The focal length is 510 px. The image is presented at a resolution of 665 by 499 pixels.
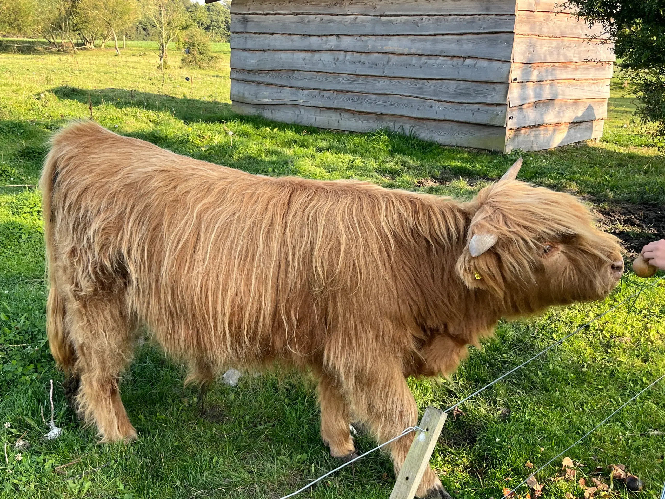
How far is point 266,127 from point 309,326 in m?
7.81

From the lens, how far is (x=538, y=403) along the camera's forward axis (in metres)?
3.22

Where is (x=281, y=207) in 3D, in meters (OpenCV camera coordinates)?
(-0.25, -0.21, 2.51)

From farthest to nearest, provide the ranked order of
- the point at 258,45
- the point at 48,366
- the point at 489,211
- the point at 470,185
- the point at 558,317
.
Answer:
1. the point at 258,45
2. the point at 470,185
3. the point at 558,317
4. the point at 48,366
5. the point at 489,211

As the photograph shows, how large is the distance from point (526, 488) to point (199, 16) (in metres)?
34.3

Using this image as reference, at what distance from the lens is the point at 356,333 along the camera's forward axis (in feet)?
7.79

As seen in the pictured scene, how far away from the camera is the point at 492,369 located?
3.55 meters

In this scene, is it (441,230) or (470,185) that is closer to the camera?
(441,230)

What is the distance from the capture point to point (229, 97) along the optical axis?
48.2ft

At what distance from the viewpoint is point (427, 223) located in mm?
2467

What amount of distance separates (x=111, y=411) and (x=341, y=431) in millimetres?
1306

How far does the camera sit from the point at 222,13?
56938 millimetres

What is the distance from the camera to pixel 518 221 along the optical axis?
221 cm

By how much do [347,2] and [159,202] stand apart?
320 inches

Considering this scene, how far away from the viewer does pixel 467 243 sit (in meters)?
2.24

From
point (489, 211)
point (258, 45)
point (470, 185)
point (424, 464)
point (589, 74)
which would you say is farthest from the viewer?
point (258, 45)

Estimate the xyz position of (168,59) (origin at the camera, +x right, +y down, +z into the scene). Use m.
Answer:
(-8.72, -10.11, 27.00)

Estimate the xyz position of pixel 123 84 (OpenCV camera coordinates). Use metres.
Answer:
(-6.30, -4.97, 15.30)

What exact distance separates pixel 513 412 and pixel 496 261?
4.44 feet

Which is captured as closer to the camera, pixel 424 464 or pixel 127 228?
pixel 424 464

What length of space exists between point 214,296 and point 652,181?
644cm

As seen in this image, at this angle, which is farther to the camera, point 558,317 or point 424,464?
point 558,317

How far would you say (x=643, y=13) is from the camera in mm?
4988
